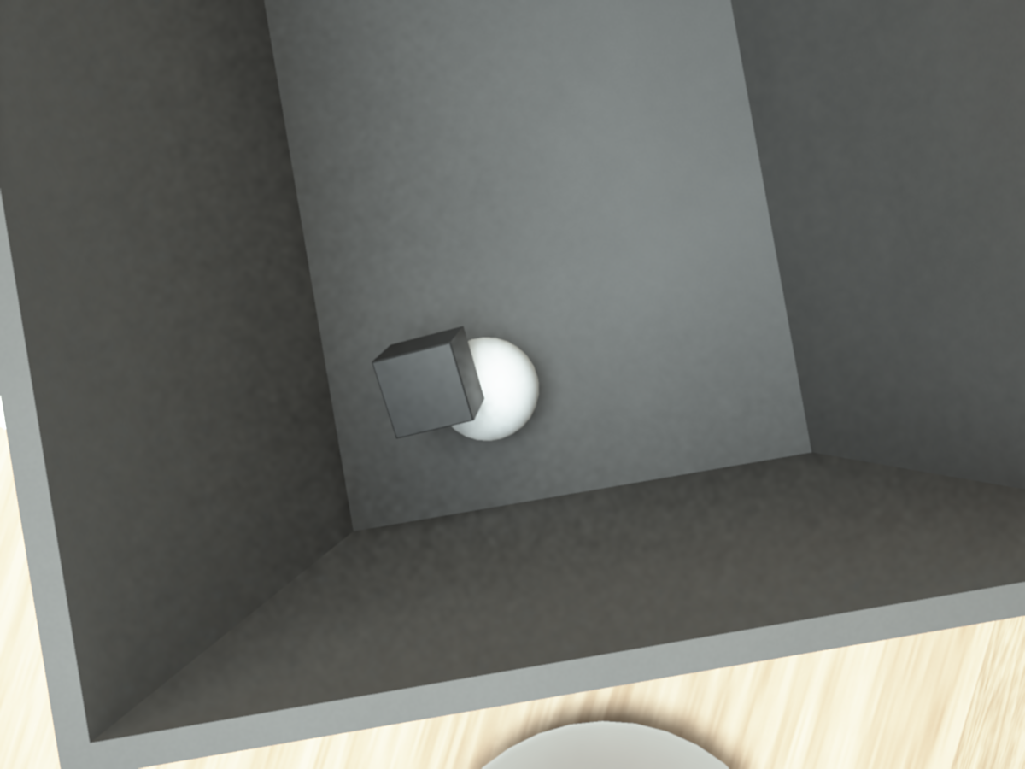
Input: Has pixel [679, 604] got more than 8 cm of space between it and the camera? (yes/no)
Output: Yes
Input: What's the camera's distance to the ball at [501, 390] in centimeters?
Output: 31.3 cm
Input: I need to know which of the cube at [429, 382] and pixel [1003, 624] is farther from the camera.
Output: Pixel [1003, 624]
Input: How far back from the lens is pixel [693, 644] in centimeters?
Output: 13.3 cm
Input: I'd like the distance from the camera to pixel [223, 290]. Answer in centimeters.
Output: 23.7 cm
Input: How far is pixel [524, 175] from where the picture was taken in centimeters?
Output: 35.3 cm
